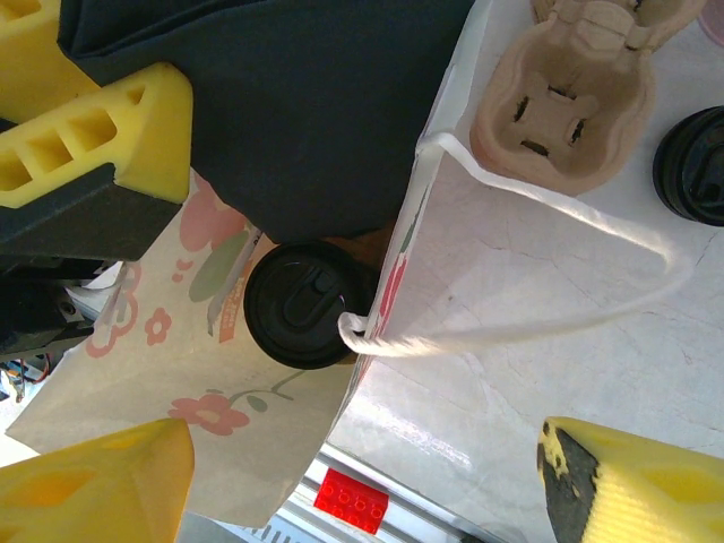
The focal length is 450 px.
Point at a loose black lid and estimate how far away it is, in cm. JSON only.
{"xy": [696, 165], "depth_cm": 34.6}
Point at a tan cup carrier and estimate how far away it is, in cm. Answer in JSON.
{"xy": [566, 91], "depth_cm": 33.9}
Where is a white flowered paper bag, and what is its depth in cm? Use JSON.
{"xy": [204, 407], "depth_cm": 20.0}
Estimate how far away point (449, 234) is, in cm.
40.2
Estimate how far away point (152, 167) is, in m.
0.12
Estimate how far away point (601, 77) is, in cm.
31.4
